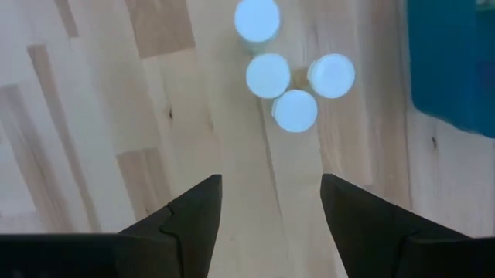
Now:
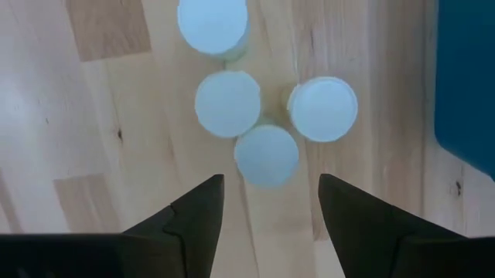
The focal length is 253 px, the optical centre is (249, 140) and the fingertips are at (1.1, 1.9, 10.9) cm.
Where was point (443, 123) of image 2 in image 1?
[418, 91]
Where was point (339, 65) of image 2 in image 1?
[337, 50]
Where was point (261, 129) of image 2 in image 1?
[292, 91]
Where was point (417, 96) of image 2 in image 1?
[397, 71]
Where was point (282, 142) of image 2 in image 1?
[306, 101]
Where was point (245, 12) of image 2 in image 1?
[276, 11]
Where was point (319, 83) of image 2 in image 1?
[329, 58]
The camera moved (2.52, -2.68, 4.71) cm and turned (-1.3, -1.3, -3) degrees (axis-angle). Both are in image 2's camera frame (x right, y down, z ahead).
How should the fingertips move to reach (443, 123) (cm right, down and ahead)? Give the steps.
Same point in image 1: (418, 91)
Lens distortion: small
With the camera's turn undone = (418, 91) rotated by (1.3, 1.3, 3) degrees = (430, 93)
Parallax in y = 93 - 123 = -30 px
Pixels from centre = 93 - 140 = -47 px
Depth = (focal length * move down - pixels from centre * move ahead) / parallax = (253 * (-2.68) - (-47) * 4.71) / (-30) = (-678.04 - (-221.37)) / (-30) = -456.67 / (-30) = 15.2 cm
Right of the camera = (x - centre x) * depth / focal length = (443 - 249) * 15.2 / 253 = 11.7 cm
Down from the camera = (y - centre y) * depth / focal length = (123 - 140) * 15.2 / 253 = -1.0 cm
From the fingertips = (right, down, depth) - fingertips = (11.7, -1.0, 15.2) - (1.1, 1.9, 10.9) = (10.6, -2.9, 4.3) cm
Between the fingers? no
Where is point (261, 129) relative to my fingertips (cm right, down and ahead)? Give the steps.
Same point in image 1: (292, 91)
Lens distortion: small
With the camera's turn undone = (292, 91) rotated by (1.3, 1.3, 3) degrees = (301, 87)
Parallax in y = 87 - 129 = -42 px
Pixels from centre = 87 - 140 = -53 px
Depth = (focal length * move down - pixels from centre * move ahead) / parallax = (253 * (-2.68) - (-53) * 4.71) / (-42) = (-678.04 - (-249.63)) / (-42) = -428.41 / (-42) = 10.2 cm
Right of the camera = (x - centre x) * depth / focal length = (261 - 249) * 10.2 / 253 = 0.5 cm
Down from the camera = (y - centre y) * depth / focal length = (129 - 140) * 10.2 / 253 = -0.4 cm
From the fingertips = (right, down, depth) - fingertips = (0.5, -0.4, 10.2) - (1.1, 1.9, 10.9) = (-0.6, -2.3, -0.7) cm
Between the fingers? no
